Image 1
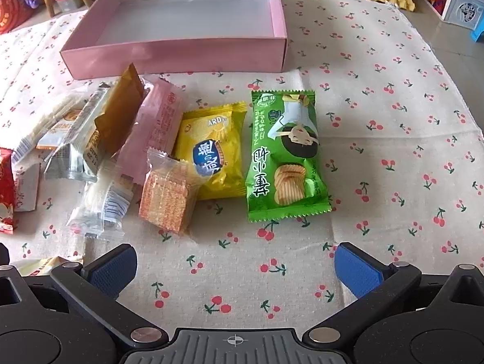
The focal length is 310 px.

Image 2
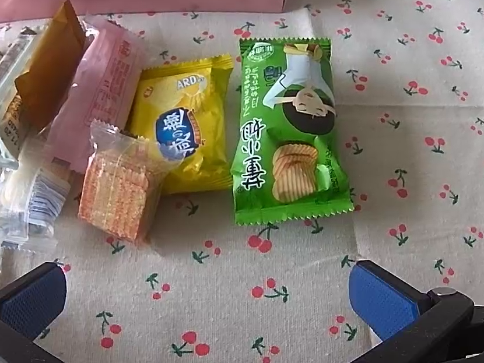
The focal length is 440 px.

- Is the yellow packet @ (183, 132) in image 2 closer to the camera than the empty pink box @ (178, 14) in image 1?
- yep
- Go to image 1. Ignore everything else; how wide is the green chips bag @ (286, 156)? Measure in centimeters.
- 4.9 cm
